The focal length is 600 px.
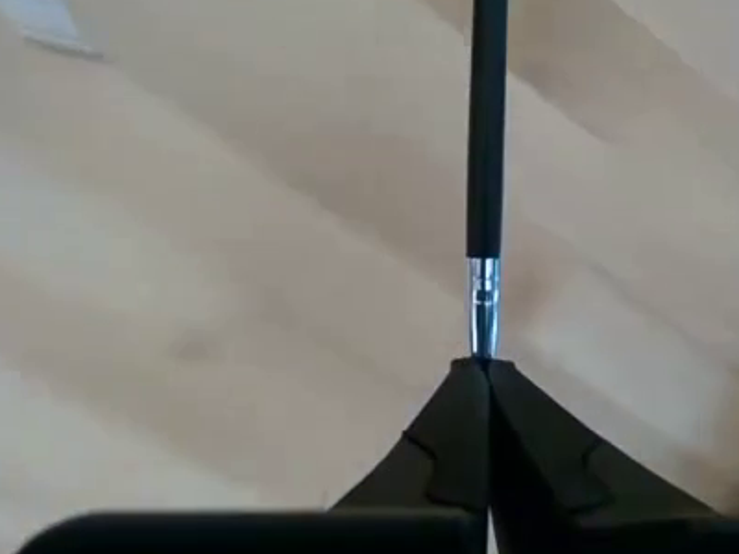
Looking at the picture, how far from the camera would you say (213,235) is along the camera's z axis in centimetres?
26.8

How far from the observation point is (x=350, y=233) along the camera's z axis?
10.49 inches

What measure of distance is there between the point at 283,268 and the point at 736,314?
0.215m

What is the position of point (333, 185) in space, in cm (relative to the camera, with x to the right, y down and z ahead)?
(-1.5, -3.9, 26.1)

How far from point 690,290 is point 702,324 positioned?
0.062ft

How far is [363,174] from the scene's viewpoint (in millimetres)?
260

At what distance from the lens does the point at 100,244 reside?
0.270m

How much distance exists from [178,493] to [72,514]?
0.170 feet

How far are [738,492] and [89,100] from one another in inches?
14.20

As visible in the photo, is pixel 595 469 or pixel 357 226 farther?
pixel 357 226

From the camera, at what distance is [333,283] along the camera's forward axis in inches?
10.73

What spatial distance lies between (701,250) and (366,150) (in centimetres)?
16.0

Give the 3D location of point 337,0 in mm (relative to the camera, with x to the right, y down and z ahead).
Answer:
(-12, -109, 242)

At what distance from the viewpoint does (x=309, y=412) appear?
289 mm

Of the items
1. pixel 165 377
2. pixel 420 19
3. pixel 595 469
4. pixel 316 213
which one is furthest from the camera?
pixel 165 377

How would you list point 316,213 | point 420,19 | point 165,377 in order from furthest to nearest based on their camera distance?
point 165,377 → point 316,213 → point 420,19

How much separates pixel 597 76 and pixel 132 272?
0.217m

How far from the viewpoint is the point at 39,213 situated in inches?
10.51

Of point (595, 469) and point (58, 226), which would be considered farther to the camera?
point (58, 226)

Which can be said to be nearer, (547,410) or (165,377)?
(547,410)

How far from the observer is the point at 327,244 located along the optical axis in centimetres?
26.8

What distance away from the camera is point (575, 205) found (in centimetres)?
26.1

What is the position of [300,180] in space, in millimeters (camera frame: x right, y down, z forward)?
(-29, -41, 261)
